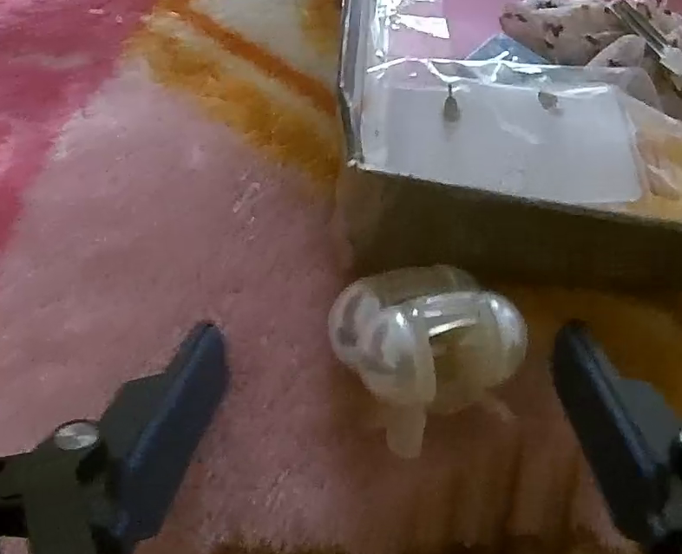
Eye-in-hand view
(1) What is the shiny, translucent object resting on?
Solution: It is resting on a soft pink and orange fabric.
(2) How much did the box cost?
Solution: The photo can't tell us what the box cost.
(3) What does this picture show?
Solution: A shiny, translucent whitish object sits on a pink and orange fuzzy fabric between two dark gripper fingers, with an open box of items behind it.
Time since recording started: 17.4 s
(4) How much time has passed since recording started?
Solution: 17.4 s
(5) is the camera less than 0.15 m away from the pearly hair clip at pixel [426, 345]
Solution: Yes.
